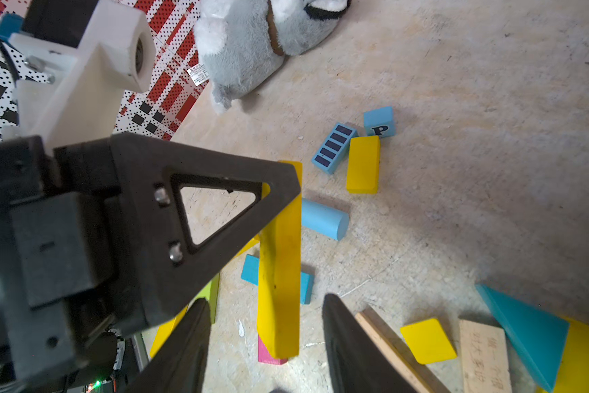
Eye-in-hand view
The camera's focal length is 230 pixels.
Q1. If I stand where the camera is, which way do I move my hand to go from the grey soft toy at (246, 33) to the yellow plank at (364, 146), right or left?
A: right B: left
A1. A: right

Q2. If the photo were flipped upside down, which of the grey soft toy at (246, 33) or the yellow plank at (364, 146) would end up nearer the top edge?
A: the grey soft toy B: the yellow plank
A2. B: the yellow plank

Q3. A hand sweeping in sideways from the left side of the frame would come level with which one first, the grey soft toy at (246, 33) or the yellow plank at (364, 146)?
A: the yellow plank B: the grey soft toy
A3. B: the grey soft toy

